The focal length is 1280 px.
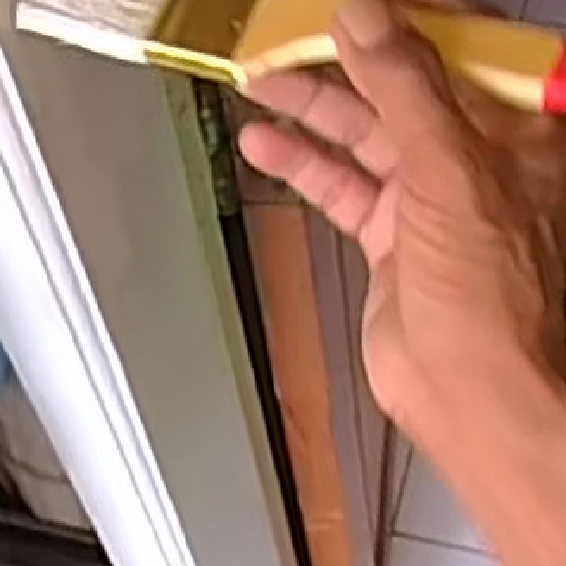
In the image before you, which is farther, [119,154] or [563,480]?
[119,154]

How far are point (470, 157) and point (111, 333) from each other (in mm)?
213

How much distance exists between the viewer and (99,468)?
2.025 feet

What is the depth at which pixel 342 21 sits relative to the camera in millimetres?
366

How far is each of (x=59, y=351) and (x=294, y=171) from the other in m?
0.165

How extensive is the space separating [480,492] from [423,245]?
0.070m

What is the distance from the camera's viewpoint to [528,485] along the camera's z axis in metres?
0.347

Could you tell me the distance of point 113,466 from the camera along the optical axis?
0.612 metres

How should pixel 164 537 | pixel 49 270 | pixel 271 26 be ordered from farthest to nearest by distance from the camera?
pixel 164 537 > pixel 49 270 > pixel 271 26

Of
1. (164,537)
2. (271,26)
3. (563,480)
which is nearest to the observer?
(563,480)

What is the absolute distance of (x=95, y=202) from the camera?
482mm

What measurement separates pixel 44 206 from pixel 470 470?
180 millimetres

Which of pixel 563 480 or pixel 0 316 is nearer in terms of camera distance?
pixel 563 480

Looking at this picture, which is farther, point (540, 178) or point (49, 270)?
point (49, 270)

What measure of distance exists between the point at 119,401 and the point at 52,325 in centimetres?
6.1

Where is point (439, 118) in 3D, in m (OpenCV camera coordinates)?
(0.043, -0.045, 0.347)

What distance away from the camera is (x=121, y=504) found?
25.33 inches

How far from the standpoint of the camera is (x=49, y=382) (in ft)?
1.806

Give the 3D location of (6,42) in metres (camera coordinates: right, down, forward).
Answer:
(-0.084, -0.073, 0.393)

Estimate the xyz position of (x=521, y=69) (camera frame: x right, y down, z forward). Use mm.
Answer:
(69, -61, 362)

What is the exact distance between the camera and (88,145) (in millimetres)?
468

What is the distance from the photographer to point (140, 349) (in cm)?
55.0

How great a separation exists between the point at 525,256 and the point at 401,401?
0.188 ft
